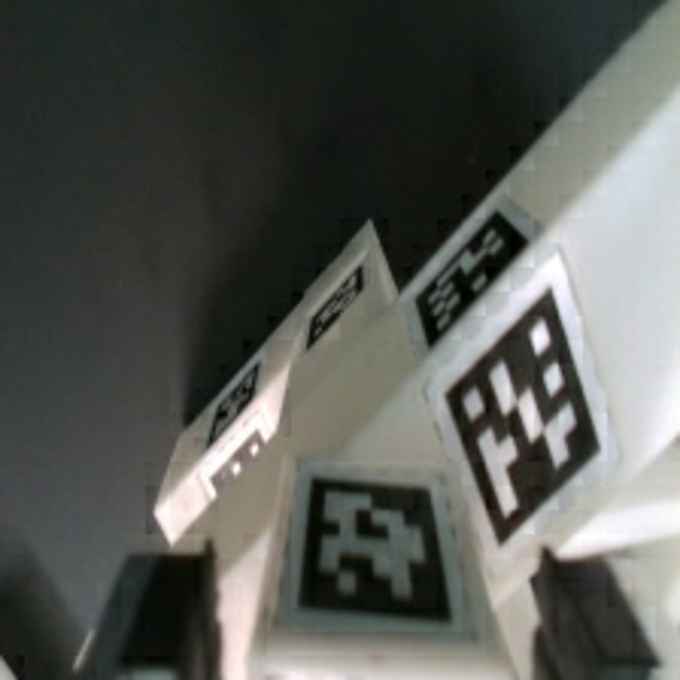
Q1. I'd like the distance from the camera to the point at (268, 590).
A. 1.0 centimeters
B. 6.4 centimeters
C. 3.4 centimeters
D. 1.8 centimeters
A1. B. 6.4 centimeters

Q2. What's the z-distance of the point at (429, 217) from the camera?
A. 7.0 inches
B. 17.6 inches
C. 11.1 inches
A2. A. 7.0 inches

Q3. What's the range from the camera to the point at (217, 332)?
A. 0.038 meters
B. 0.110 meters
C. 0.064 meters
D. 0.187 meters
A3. D. 0.187 meters

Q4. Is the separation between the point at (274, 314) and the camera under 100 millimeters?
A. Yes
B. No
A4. B. No

